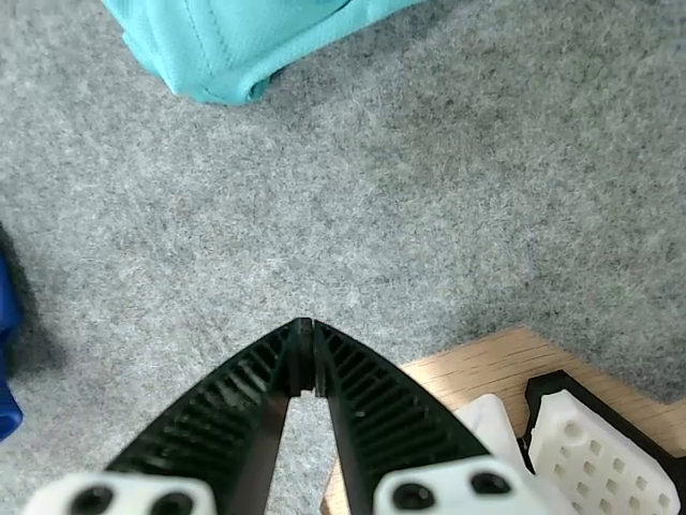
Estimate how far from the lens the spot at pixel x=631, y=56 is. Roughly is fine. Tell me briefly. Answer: I'd say 0.15m.
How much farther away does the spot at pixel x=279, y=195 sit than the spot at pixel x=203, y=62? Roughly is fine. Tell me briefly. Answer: Around 0.04m deeper.
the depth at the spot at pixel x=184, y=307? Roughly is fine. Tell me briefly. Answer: The spot at pixel x=184, y=307 sits about 0.20m away.
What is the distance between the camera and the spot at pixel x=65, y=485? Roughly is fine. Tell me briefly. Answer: Approximately 0.07m.
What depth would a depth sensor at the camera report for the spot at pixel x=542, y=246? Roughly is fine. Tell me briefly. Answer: I'd say 0.17m.
